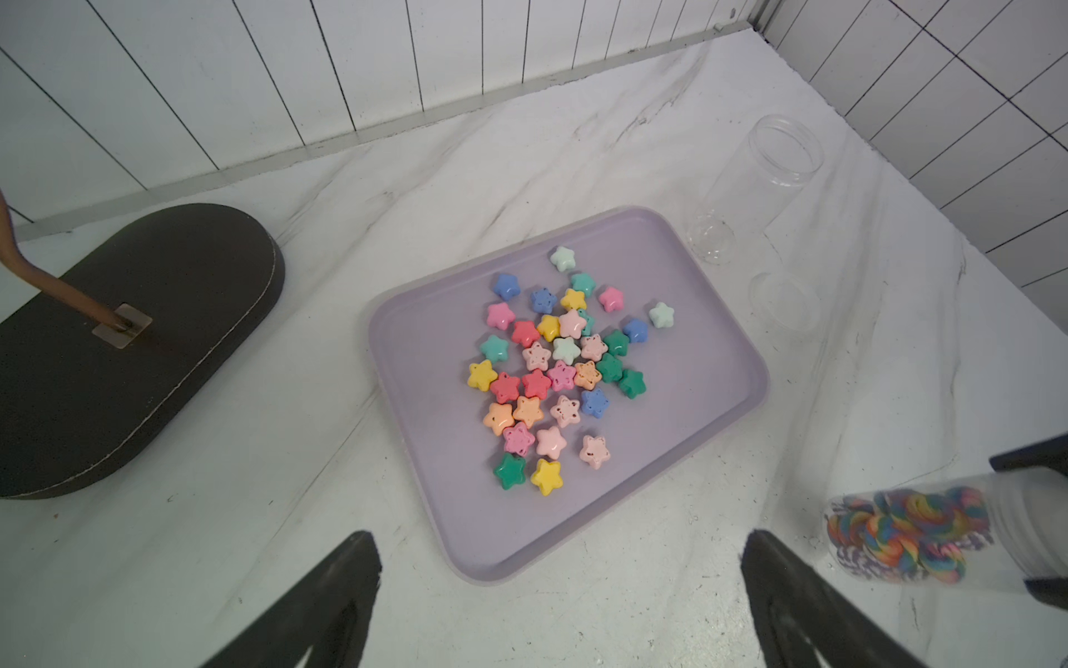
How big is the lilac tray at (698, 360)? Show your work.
Actual size: about 31.0 cm
Edge pixels: (411, 463), (698, 266)
Size in the image = sqrt((698 - 411)^2 + (463 - 266)^2) = 348 px
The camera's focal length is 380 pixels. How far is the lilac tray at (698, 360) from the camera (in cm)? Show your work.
Depth = focal length * actual size / size in the image = 380 * 31.0 / 348 = 33.9 cm
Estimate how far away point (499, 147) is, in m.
0.40
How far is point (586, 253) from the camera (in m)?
0.37
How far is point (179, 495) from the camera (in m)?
0.24
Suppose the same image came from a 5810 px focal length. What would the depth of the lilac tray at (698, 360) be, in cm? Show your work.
Depth = focal length * actual size / size in the image = 5810 * 31.0 / 348 = 517.6 cm
